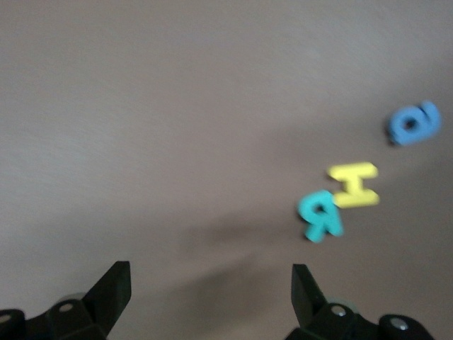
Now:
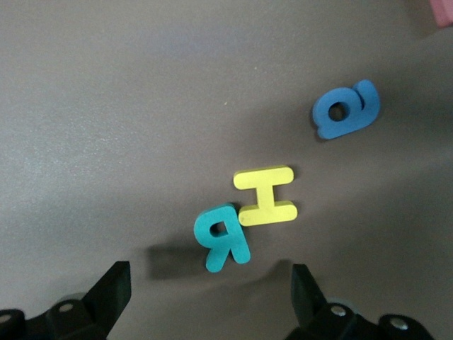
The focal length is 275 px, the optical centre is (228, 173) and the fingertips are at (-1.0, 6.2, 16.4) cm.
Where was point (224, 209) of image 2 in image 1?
[322, 194]
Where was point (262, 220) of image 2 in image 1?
[352, 203]
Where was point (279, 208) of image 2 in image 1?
[364, 194]
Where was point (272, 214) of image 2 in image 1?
[360, 198]
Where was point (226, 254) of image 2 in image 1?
[324, 228]
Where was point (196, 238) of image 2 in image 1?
[300, 215]
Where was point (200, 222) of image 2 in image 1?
[304, 203]
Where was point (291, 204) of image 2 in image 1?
[374, 192]
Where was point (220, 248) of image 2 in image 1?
[320, 223]
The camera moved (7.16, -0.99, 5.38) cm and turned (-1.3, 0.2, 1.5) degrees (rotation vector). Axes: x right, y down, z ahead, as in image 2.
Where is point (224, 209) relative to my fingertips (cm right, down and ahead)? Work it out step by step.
In image 1: (322, 194)
Lens distortion: small
Corrected for the turn = (322, 194) rotated by (1.3, -0.2, -1.5) degrees = (321, 185)
Parallax in x = 321 - 224 = 97 px
Pixels from centre = 321 - 228 = 93 px
Depth = (focal length * move right - pixels from centre * move ahead) / parallax = (275 * 7.16 - 93 * 5.38) / 97 = (1969 - 500.34) / 97 = 1468.66 / 97 = 15.1 cm
Right of the camera = (x - centre x) * depth / focal length = (224 - 228) * 15.1 / 275 = -0.2 cm
Down from the camera = (y - centre y) * depth / focal length = (209 - 173) * 15.1 / 275 = 2.0 cm
Offset = (right, down, depth) - fingertips = (-0.2, 2.0, 15.1) - (-1.0, 6.2, 16.4) = (0.8, -4.2, -1.3) cm
Would the fingertips close on that exact spot? no
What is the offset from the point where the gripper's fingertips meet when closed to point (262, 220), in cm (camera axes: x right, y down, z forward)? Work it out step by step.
In image 1: (352, 203)
Lens distortion: small
Corrected for the turn = (352, 203) rotated by (1.3, -0.2, -1.5) degrees = (351, 193)
Parallax in x = 351 - 262 = 89 px
Pixels from centre = 351 - 228 = 123 px
Depth = (focal length * move right - pixels from centre * move ahead) / parallax = (275 * 7.16 - 123 * 5.38) / 89 = (1969 - 661.74) / 89 = 1307.26 / 89 = 14.7 cm
Right of the camera = (x - centre x) * depth / focal length = (262 - 228) * 14.7 / 275 = 1.8 cm
Down from the camera = (y - centre y) * depth / focal length = (220 - 173) * 14.7 / 275 = 2.5 cm
Offset = (right, down, depth) - fingertips = (1.8, 2.5, 14.7) - (-1.0, 6.2, 16.4) = (2.8, -3.7, -1.7) cm
Would the fingertips close on that exact spot? no
